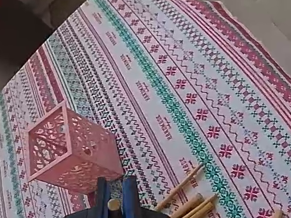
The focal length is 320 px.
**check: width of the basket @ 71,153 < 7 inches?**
Yes.

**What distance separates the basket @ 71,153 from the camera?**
0.337 metres.

